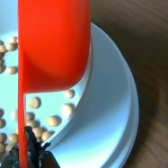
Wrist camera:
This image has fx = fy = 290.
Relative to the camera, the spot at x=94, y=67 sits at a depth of 20 cm.
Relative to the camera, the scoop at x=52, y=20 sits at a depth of 12 cm.
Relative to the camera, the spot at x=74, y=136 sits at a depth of 18 cm.
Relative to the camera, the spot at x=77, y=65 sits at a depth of 13 cm.
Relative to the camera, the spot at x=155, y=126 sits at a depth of 22 cm.
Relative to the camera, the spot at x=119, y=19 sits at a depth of 26 cm.
